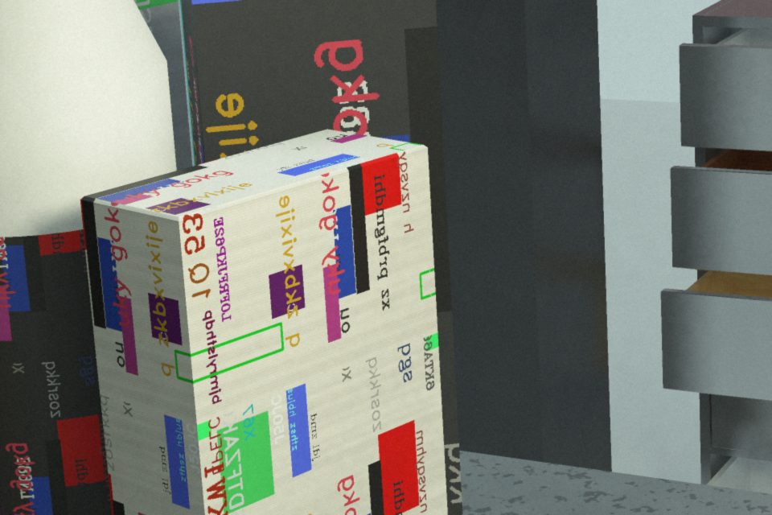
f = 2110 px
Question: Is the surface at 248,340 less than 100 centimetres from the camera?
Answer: yes

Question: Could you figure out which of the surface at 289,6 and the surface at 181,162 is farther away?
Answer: the surface at 181,162

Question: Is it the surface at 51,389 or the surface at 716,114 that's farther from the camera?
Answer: the surface at 716,114

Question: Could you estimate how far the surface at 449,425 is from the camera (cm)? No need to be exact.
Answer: 65 centimetres

